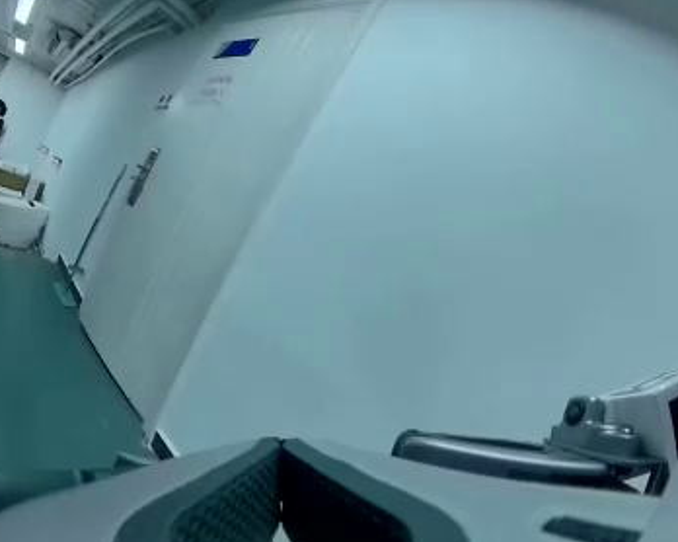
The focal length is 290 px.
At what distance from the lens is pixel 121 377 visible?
3.580 feet

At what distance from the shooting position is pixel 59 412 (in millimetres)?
775

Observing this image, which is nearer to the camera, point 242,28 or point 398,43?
point 398,43

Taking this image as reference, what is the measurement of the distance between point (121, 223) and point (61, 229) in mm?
1524

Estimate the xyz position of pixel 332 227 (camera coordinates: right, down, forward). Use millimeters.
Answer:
(-19, -130, 873)

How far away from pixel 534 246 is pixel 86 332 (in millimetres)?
2061

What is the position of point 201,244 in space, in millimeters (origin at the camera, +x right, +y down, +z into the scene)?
(-529, -110, 1061)

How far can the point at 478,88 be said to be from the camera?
2.661 ft

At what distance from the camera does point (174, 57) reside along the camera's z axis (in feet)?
5.774

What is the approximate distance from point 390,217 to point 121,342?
130.8 cm

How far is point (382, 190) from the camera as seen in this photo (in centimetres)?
84.4

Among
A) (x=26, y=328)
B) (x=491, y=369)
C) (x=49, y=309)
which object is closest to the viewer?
(x=491, y=369)

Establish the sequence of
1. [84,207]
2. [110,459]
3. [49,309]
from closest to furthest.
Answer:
[110,459], [49,309], [84,207]

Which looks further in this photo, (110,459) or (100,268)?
(100,268)

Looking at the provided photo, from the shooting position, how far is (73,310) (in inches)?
56.70

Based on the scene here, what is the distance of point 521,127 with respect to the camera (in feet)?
2.432

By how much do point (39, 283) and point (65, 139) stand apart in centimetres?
269.4

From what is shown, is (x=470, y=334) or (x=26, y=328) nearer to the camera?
(x=470, y=334)

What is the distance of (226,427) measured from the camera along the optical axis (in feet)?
2.709

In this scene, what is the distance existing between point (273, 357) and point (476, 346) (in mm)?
549

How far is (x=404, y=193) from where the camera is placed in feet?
2.681

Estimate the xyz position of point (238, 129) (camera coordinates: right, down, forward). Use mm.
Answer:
(-403, -608, 1142)

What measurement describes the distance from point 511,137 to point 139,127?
2137 mm
